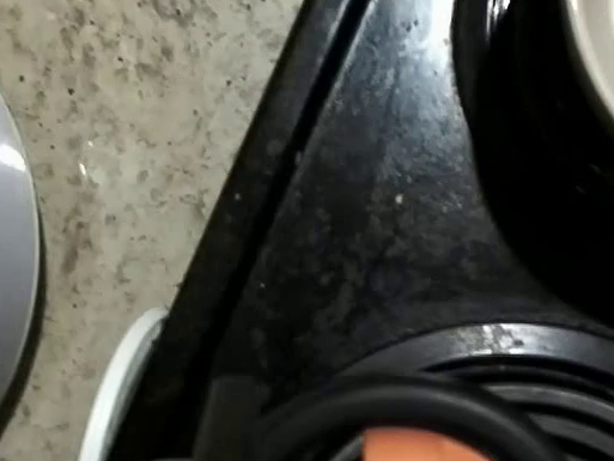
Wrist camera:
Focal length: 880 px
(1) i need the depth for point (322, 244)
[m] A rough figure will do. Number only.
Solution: 0.34
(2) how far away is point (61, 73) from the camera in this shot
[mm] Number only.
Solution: 395
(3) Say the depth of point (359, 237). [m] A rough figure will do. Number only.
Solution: 0.34
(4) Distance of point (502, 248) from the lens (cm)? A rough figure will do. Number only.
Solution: 33
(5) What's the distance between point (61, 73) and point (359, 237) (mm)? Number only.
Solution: 156
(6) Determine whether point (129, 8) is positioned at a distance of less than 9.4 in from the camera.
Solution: no
